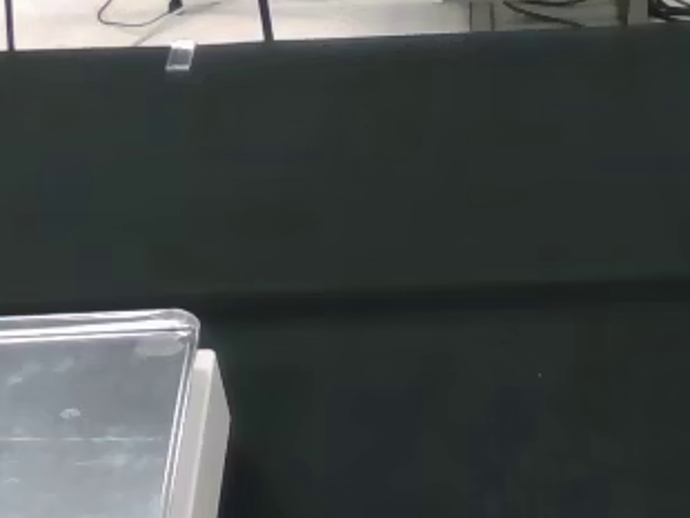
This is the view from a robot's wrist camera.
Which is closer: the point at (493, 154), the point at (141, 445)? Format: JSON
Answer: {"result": "point at (141, 445)"}
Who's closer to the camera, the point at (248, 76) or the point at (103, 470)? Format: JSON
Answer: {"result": "point at (103, 470)"}
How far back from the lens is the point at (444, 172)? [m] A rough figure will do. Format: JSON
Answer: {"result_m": 0.90}
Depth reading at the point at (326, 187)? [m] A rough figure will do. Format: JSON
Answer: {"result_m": 0.90}
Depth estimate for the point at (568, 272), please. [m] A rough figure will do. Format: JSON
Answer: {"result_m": 0.81}
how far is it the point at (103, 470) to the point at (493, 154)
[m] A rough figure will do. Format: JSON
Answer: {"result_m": 0.41}
